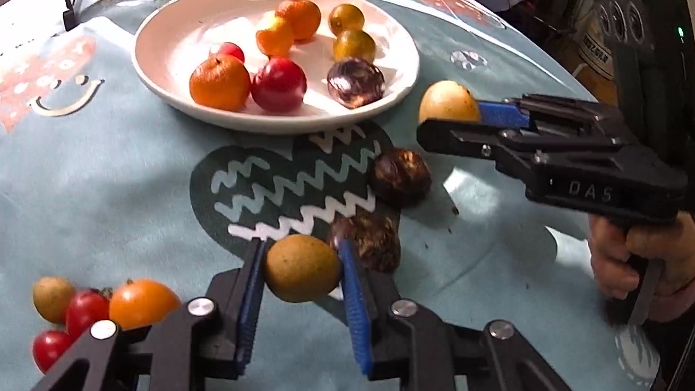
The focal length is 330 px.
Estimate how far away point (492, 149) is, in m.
0.131
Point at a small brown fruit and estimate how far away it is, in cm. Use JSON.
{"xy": [301, 268], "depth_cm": 10.3}
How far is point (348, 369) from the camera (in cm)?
13.9
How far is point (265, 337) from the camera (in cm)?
14.7
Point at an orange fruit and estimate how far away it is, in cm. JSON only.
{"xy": [139, 302], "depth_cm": 12.0}
